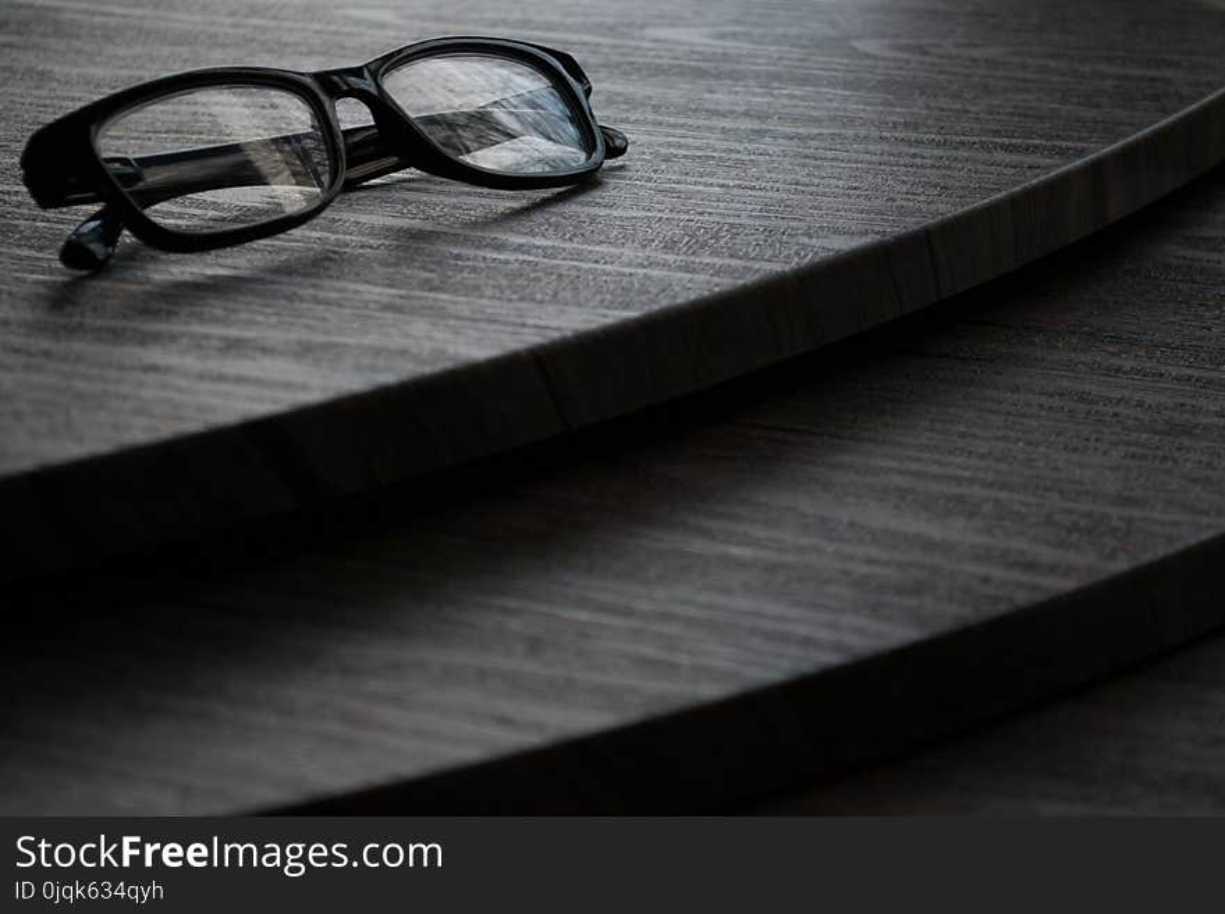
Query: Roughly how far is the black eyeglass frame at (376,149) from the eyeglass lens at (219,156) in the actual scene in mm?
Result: 37 mm
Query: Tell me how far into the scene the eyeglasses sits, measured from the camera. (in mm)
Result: 461 mm
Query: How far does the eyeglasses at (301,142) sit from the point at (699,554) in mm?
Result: 146 mm
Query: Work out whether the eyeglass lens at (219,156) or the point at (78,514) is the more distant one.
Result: the eyeglass lens at (219,156)
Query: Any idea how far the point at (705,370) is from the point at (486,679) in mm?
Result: 96 mm
